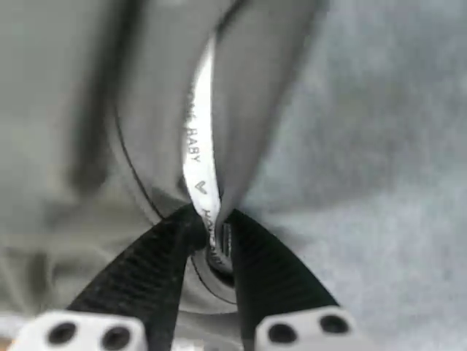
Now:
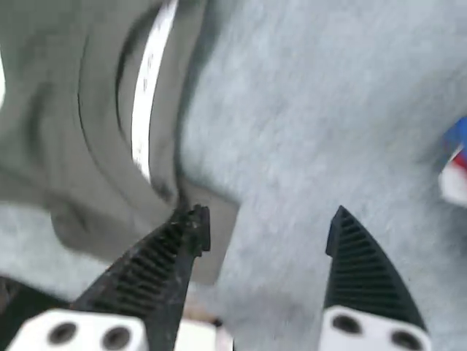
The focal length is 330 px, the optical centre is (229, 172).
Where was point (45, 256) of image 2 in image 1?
hidden
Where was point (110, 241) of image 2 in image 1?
hidden
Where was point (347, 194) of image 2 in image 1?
[384, 297]
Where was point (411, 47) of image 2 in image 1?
out of view
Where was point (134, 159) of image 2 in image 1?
hidden
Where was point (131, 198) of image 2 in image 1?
hidden
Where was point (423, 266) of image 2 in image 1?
out of view
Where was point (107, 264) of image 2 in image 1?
hidden
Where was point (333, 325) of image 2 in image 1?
on the gripper
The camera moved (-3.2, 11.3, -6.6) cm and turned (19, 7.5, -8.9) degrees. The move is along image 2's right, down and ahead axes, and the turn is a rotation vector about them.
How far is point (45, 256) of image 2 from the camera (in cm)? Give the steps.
Match in image 1: hidden, so can't triangulate
Depth by eye ≈ 24.7 cm
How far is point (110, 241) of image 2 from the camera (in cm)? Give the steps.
Match in image 1: hidden, so can't triangulate
Depth by eye ≈ 23.8 cm
